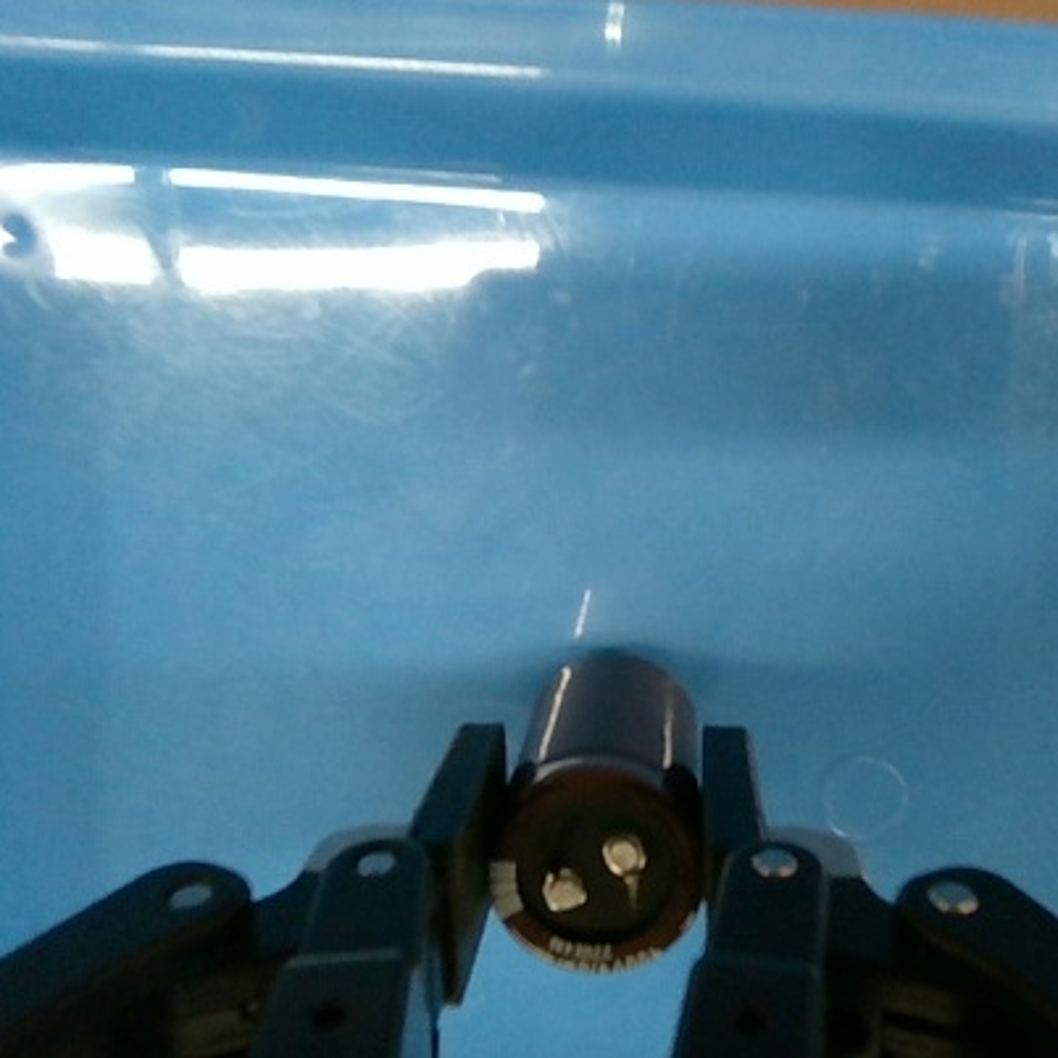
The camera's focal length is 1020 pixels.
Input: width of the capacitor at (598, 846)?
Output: Around 2.6 centimetres.
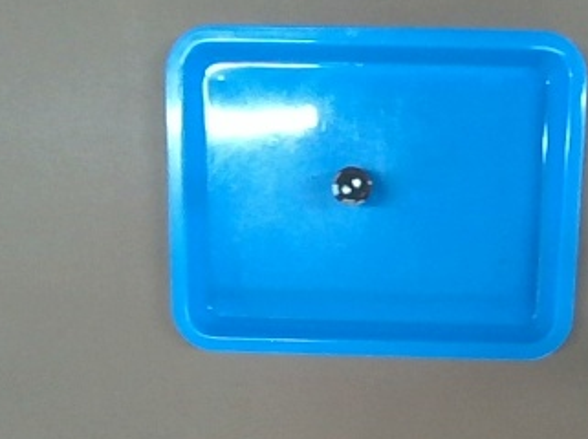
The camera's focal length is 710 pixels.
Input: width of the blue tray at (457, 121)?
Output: Around 33.5 centimetres.
